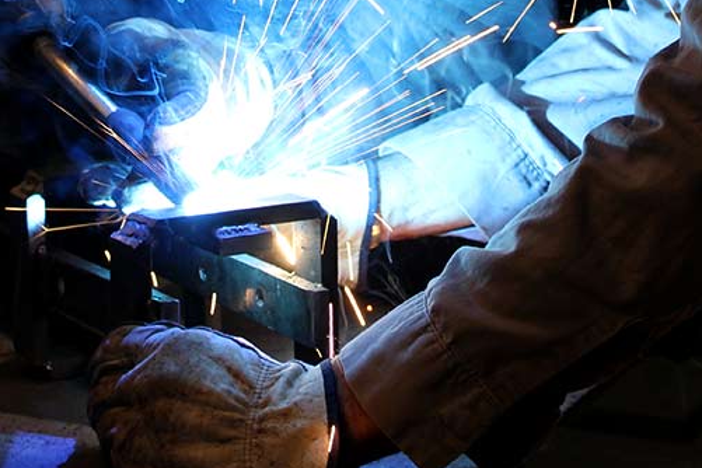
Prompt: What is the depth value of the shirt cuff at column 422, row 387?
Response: It's roughly 3.7 ft from the lens.

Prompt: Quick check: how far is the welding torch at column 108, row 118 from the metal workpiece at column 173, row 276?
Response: Around 0.4 ft, point to point.

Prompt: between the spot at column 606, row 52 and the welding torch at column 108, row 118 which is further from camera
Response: The spot at column 606, row 52 sits farther back.

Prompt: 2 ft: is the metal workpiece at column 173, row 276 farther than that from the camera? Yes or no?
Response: yes

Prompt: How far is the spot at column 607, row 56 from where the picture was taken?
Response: The depth is 5.3 ft.

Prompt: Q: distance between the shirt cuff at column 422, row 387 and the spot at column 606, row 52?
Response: Around 1.9 ft.

